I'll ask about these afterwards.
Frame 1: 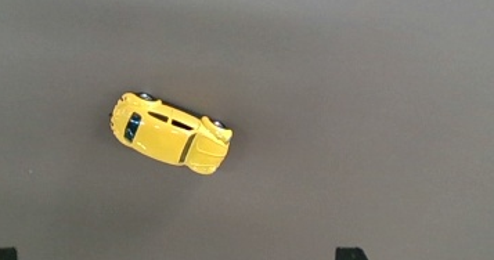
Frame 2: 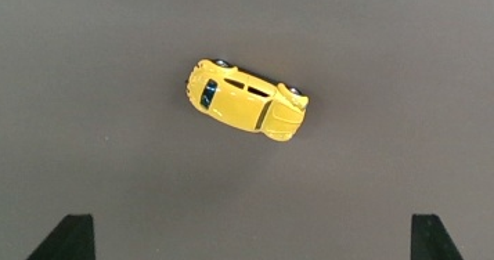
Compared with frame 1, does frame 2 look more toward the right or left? left
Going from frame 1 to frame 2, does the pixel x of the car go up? yes
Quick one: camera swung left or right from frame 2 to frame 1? right
